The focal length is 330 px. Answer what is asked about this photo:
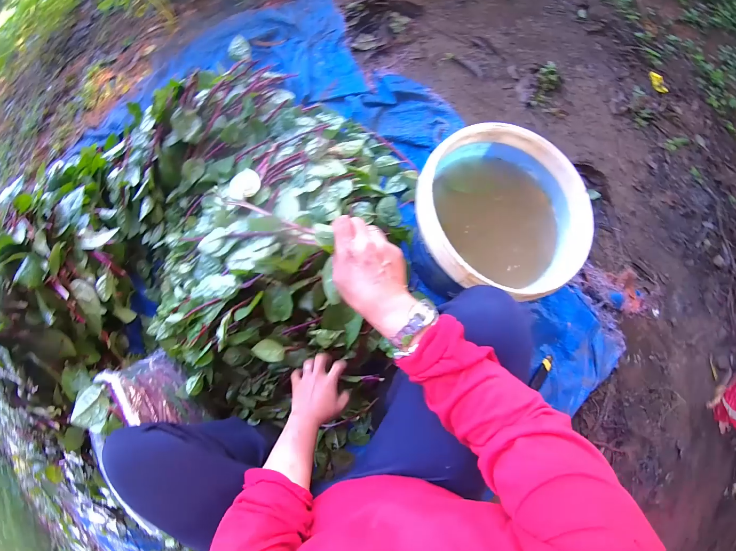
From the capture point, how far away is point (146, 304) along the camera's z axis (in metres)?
0.697

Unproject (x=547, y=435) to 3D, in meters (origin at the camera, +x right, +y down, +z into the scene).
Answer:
(0.167, 0.150, 0.248)

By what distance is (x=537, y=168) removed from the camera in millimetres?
575

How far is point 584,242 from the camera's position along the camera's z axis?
18.31 inches

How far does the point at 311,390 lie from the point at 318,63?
924 millimetres

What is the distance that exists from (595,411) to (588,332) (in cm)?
22.8

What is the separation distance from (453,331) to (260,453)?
1.289ft

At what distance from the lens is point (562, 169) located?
19.93 inches

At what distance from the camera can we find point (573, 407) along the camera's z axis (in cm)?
67.2

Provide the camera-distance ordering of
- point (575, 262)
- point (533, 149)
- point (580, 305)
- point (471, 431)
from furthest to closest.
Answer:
point (580, 305), point (533, 149), point (575, 262), point (471, 431)

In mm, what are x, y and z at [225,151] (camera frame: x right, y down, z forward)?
(-332, -287, 670)

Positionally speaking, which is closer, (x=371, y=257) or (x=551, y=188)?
(x=371, y=257)

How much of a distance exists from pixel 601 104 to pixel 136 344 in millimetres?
1705

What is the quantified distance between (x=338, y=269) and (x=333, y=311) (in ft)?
0.748

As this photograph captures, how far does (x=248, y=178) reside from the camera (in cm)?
47.7

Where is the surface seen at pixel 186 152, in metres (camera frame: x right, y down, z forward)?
(-0.411, -0.276, 0.622)

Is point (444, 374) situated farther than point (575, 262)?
No

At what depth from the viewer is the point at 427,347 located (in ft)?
1.049

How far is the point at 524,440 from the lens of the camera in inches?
9.98

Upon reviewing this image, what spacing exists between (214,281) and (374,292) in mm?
372

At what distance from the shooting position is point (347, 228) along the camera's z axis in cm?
36.7

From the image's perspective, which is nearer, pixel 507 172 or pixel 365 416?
pixel 507 172

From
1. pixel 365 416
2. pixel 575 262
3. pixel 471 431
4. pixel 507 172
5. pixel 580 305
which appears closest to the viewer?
pixel 471 431
